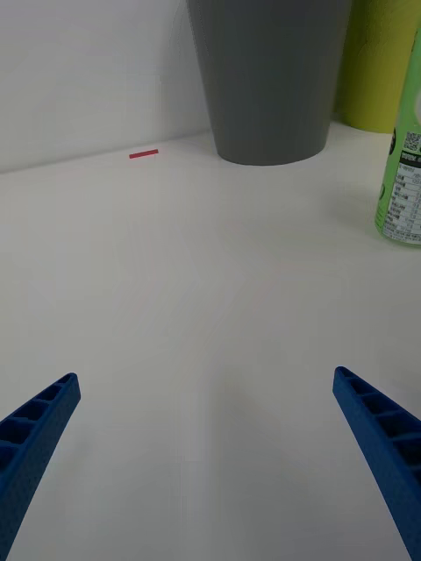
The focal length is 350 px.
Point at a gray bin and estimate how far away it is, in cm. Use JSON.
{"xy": [267, 82], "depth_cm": 38.0}
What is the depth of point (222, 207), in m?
0.375
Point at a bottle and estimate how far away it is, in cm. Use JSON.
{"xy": [399, 203], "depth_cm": 26.9}
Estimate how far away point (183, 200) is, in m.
0.399
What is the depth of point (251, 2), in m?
0.328
